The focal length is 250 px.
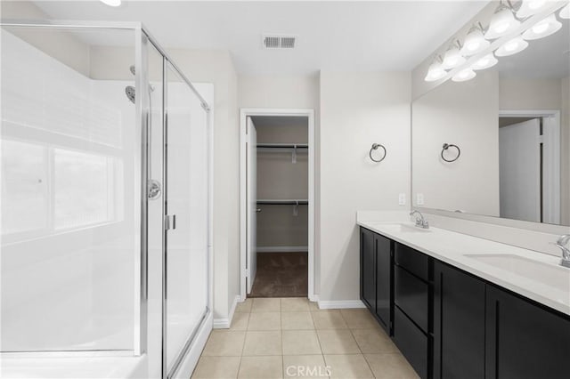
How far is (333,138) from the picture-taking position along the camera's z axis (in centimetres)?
262

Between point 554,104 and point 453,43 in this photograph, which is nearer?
point 554,104

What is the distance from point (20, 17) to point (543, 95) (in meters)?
3.20

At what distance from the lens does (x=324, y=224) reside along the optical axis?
262 cm

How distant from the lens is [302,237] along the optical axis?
4922 millimetres

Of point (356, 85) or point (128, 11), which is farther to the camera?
point (356, 85)

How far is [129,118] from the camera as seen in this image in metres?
1.59

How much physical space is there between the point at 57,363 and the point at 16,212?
0.87m

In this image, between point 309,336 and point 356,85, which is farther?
point 356,85

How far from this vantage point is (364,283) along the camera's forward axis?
250 cm

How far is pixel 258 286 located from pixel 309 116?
214 cm

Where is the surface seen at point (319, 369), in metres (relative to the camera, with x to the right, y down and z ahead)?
(0.24, 1.24, 1.74)

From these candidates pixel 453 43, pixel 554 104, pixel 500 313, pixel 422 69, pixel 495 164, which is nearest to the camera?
pixel 500 313

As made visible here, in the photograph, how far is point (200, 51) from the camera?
228 cm

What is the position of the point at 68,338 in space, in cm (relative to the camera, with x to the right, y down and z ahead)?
(-135, 93, 157)

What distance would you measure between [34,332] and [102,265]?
46 centimetres

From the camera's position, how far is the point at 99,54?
4.52 ft

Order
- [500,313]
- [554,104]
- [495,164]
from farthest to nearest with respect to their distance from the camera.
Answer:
[495,164] > [554,104] > [500,313]

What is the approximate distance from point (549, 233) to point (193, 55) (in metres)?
2.84

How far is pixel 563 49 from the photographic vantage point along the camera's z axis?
1305mm

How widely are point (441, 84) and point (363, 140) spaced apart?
2.64 ft

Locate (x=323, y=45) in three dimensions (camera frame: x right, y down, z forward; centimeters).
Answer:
(34, -126, 221)

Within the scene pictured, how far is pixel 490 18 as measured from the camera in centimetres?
171
